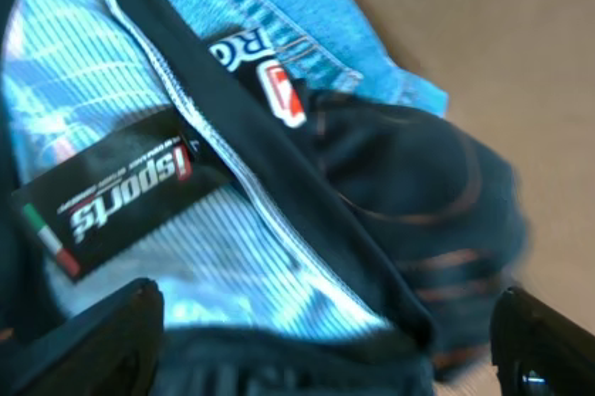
In the image, the sideways direction away from the lined fabric at pixel (81, 85) for the gripper is right.
To place the lined fabric at pixel (81, 85) at the cloth at pixel (334, 175), the robot would have to move it horizontally to the right in the image.
Which way the cloth at pixel (334, 175) moves to reach the small dark tag at pixel (91, 206), left or right in the image: left.
Vertical direction in the photo, the lined fabric at pixel (81, 85) to the cloth at pixel (334, 175): down.
Toward the small dark tag at pixel (91, 206), the lined fabric at pixel (81, 85) must move in the image in this vertical direction: down.
